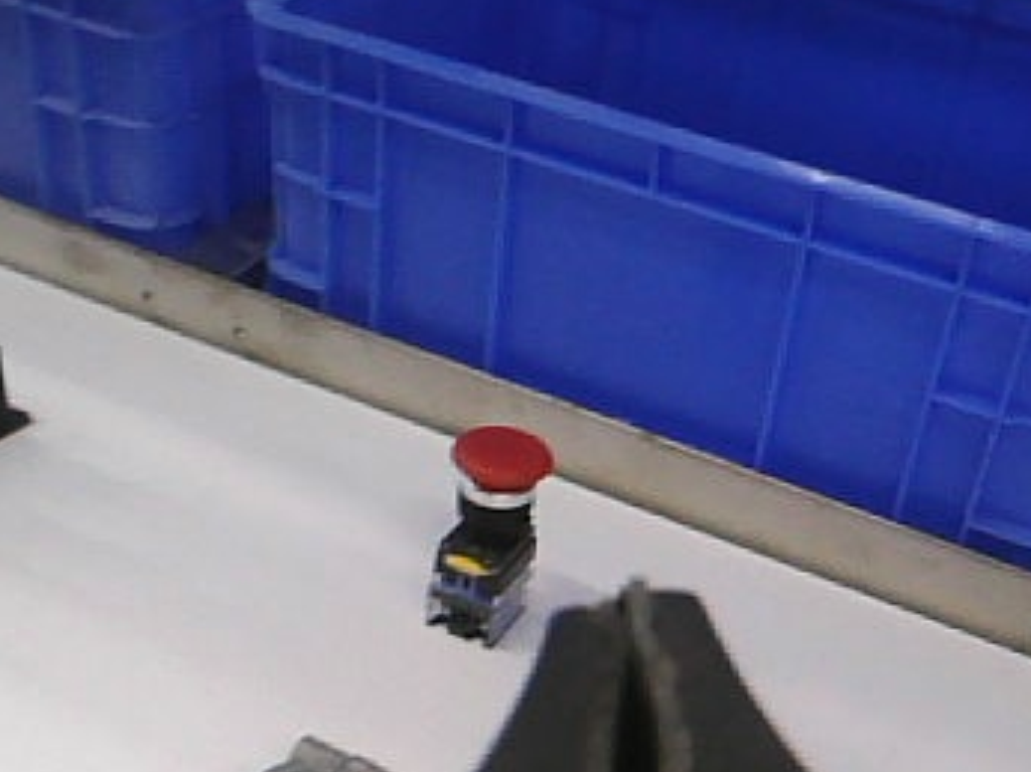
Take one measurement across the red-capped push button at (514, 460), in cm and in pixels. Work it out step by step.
Actual size: about 3.7 cm
Endpoints: (454, 460), (552, 460)
Size in the image = 552 - 454 = 98 px
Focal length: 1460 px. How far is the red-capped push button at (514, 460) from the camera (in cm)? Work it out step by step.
Depth = focal length * actual size / size in the image = 1460 * 3.7 / 98 = 55.1 cm
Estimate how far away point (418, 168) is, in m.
0.658
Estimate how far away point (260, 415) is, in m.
0.691
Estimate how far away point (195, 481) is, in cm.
63.3
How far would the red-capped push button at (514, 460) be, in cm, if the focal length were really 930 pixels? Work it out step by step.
Depth = focal length * actual size / size in the image = 930 * 3.7 / 98 = 35.1 cm
